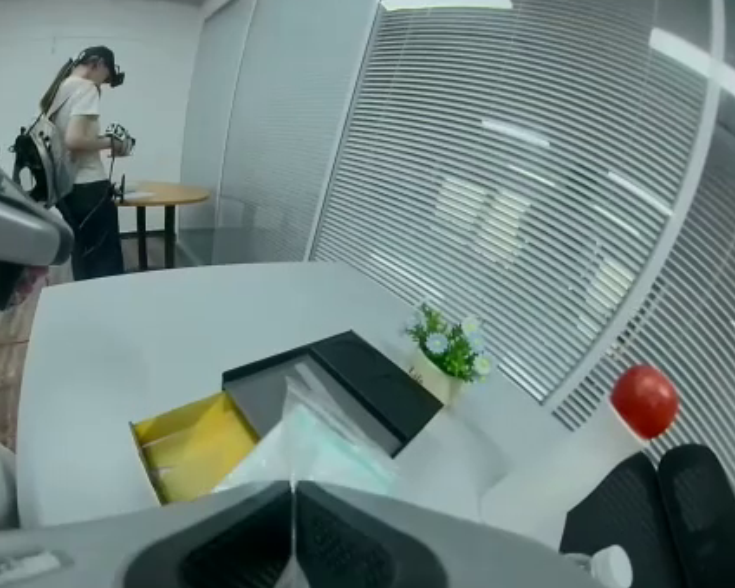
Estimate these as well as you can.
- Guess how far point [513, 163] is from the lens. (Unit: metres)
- 0.730 m
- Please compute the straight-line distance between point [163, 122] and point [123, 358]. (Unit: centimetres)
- 301.2 cm
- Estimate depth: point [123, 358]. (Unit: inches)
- 11.3 in
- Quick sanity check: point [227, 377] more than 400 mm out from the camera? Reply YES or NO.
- NO
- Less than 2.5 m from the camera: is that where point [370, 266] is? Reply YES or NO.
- YES
